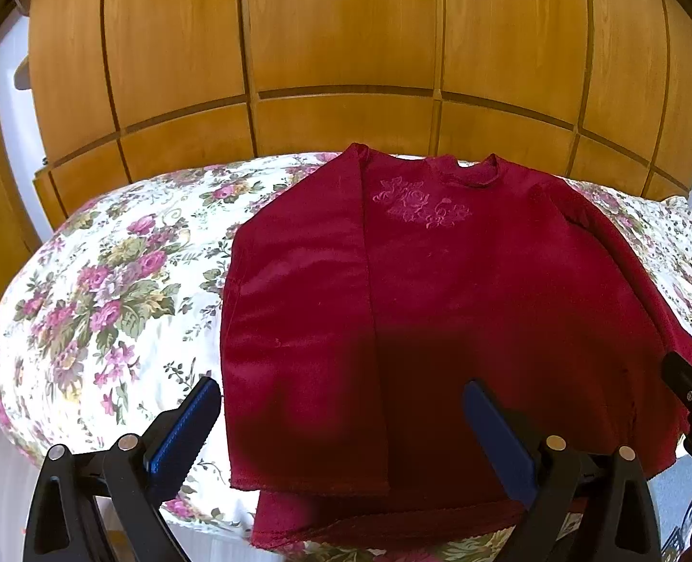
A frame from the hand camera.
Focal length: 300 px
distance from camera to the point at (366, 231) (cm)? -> Somewhere near 32.6 centimeters.
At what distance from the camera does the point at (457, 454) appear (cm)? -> 14.3 centimeters from the camera.
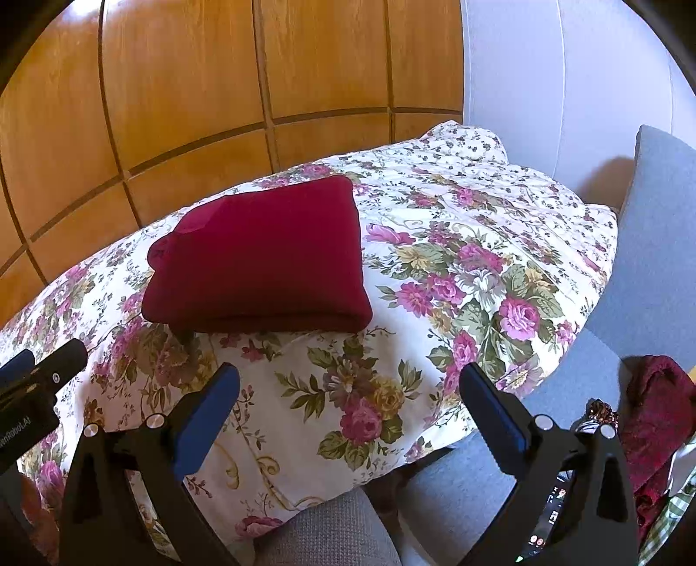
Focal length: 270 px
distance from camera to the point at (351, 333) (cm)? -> Somewhere near 22.8 centimeters.
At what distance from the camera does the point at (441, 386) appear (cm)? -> 20.0 centimeters from the camera.
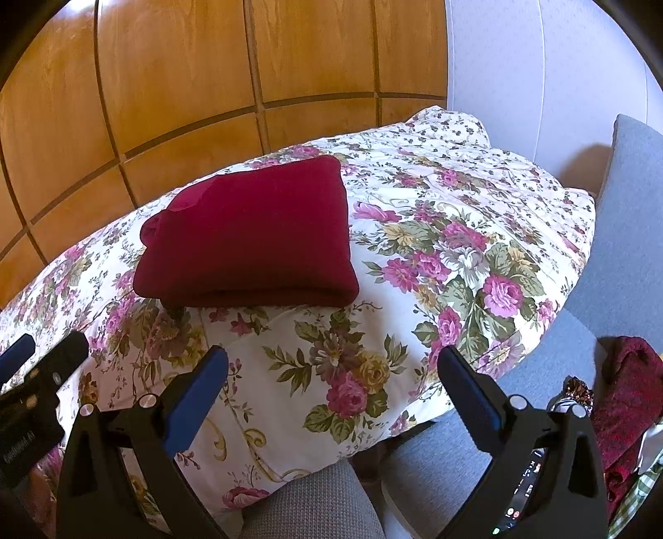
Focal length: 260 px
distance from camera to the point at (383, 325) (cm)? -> Somewhere near 21.2 centimeters.
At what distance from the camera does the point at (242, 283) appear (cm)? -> 19.5 centimeters from the camera.
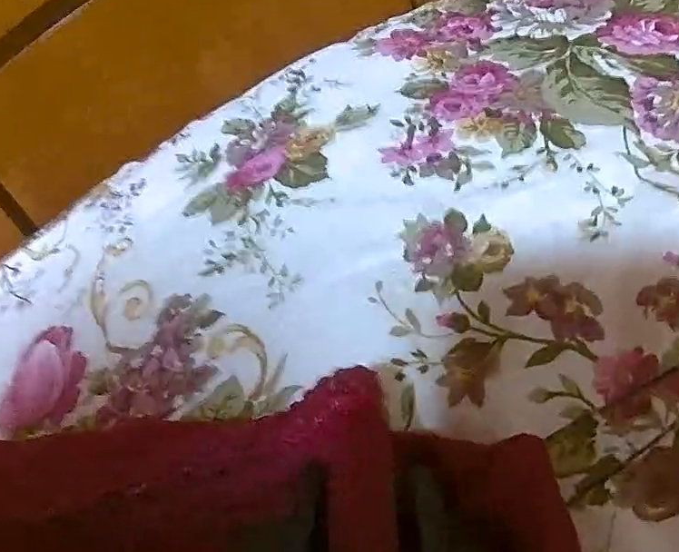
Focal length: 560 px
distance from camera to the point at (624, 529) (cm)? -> Somewhere near 9.5 centimeters.
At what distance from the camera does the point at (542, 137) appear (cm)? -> 20.2 centimeters from the camera.
